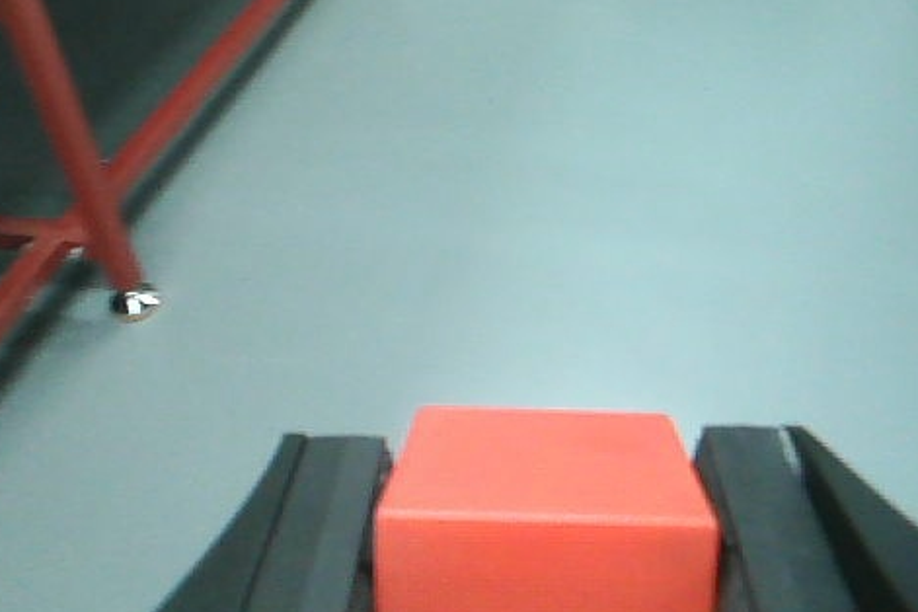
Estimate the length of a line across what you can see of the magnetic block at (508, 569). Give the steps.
Actual span ≈ 3.5 cm
Endpoints: (375, 569), (718, 569)
Span in pixels = 718 - 375 = 343 px
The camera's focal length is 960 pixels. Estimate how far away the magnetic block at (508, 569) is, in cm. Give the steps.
Distance = focal length · actual span / span in pixels = 960 · 3.5 / 343 = 9.8 cm
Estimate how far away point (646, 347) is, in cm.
150.5
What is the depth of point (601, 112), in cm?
202.0
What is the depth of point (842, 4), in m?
2.351
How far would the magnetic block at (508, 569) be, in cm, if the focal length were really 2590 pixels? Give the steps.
Distance = focal length · actual span / span in pixels = 2590 · 3.5 / 343 = 26.4 cm
